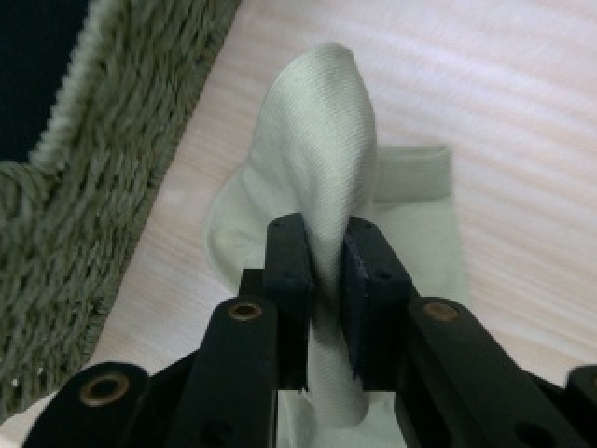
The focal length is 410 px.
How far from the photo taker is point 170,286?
0.17 metres

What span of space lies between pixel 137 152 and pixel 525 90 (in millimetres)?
138

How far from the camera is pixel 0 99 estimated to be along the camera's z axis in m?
0.16

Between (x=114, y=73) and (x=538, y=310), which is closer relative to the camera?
(x=114, y=73)

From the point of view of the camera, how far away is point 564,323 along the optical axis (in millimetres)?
151

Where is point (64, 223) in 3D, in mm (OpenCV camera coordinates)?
(-67, 0, 113)

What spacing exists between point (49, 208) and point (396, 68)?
0.12 m

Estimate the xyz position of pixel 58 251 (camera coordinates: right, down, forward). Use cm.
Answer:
(-7.1, 0.8, 11.7)

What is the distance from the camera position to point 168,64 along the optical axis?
125 mm

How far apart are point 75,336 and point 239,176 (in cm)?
8.8

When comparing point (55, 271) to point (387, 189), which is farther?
point (387, 189)

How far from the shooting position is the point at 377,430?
0.16 metres

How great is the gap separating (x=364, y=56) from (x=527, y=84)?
0.192 feet

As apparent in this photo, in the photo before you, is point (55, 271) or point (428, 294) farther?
point (428, 294)

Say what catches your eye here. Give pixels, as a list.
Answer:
- pale green sock (327, 140)

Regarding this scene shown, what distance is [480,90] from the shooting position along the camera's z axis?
0.489ft

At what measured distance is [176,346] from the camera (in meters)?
0.17

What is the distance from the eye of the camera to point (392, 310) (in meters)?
0.07
